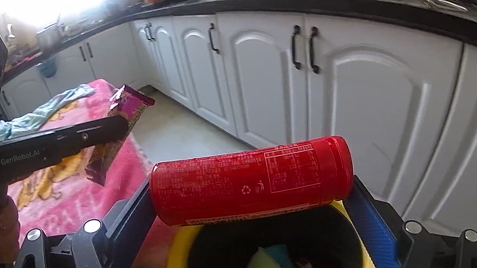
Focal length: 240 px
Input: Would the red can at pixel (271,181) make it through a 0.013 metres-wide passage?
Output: No
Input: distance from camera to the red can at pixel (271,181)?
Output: 95 millimetres
